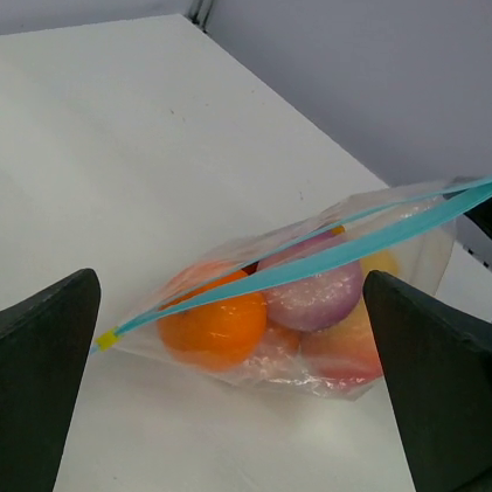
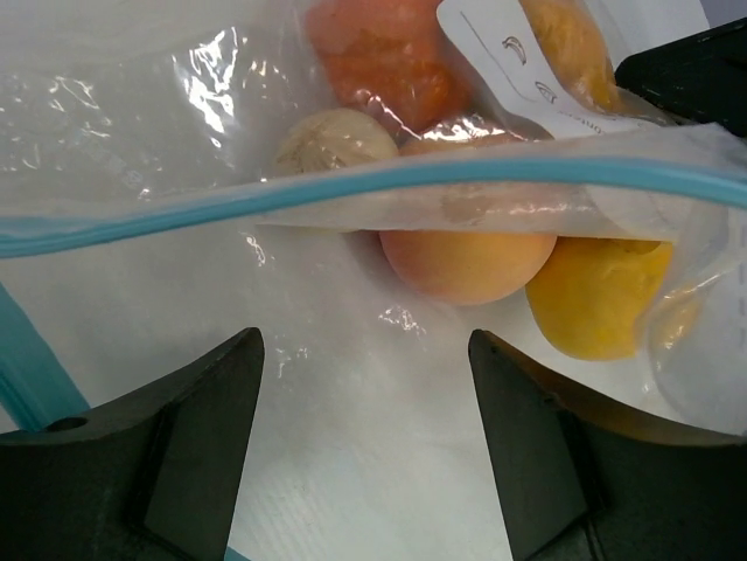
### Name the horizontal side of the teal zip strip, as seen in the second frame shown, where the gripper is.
Right

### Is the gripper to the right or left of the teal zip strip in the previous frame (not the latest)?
Left

